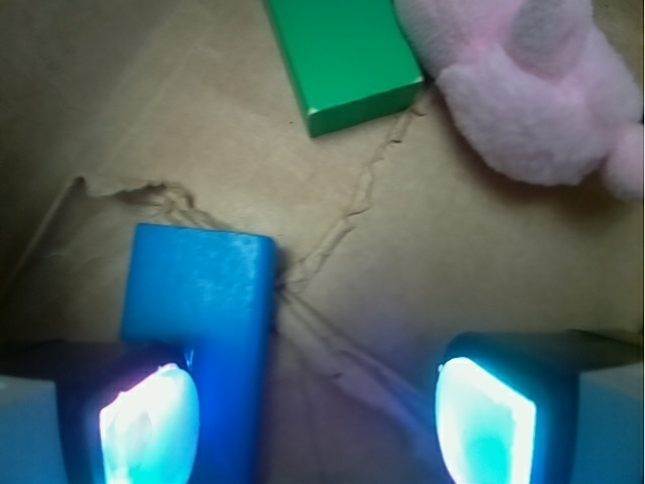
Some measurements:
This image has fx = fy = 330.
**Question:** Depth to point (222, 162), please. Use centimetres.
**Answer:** Estimated at 8.7 centimetres.

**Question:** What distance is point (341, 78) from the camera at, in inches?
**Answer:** That's 3.0 inches.

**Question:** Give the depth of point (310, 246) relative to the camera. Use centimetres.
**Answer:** 8.4 centimetres.

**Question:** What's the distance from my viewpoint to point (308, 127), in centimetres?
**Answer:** 8.2 centimetres or so.

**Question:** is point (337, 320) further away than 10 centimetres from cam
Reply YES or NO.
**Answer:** NO

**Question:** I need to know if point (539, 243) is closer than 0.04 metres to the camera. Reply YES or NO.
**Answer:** NO

